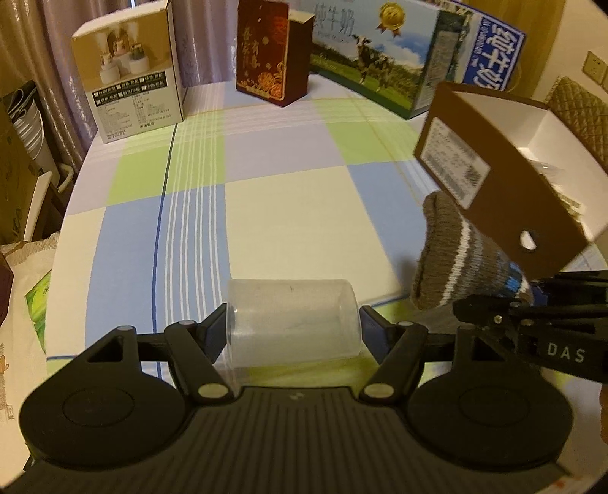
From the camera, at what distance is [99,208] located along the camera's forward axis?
0.901 feet

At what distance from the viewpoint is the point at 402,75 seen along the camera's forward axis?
1.210 feet

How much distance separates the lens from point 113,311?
212mm

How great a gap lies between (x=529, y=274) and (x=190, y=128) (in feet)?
1.504

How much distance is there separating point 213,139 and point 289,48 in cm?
16.7

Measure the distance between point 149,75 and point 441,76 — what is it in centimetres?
46.2

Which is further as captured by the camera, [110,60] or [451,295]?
[110,60]

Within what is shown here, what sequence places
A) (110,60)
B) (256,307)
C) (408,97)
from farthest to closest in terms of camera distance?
(408,97)
(110,60)
(256,307)

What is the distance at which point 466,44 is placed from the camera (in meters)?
0.387

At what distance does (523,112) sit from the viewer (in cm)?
33.6

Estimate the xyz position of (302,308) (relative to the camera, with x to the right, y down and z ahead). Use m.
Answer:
(0.002, 0.034, 0.143)

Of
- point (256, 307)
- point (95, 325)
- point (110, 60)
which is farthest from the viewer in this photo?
point (110, 60)

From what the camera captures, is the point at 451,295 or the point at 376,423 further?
the point at 451,295

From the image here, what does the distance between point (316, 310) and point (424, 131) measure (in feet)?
0.963

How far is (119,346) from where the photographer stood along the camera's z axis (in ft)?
0.250

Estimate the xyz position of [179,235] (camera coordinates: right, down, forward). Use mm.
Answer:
(-117, -6, 263)

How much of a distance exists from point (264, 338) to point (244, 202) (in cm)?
18.6

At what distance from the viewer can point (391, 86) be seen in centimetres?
39.7

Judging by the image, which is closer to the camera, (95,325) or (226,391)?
(226,391)

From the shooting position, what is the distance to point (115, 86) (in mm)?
278

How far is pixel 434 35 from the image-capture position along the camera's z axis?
0.945 ft

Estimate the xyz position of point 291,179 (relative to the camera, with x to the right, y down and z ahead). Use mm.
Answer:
(-8, -70, 315)

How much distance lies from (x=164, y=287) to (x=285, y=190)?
0.524 ft
